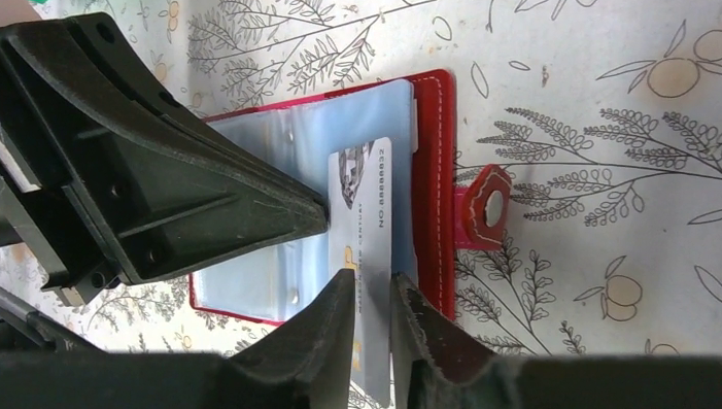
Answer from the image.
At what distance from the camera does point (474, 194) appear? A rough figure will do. 13 centimeters.
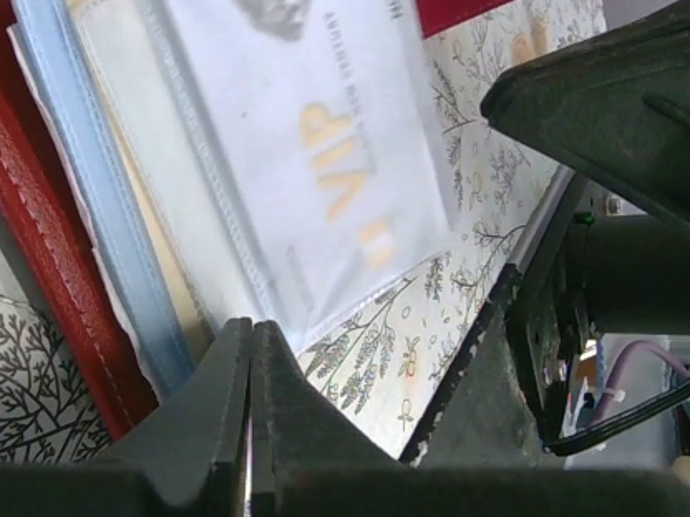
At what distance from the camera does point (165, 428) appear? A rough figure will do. 9 centimeters.
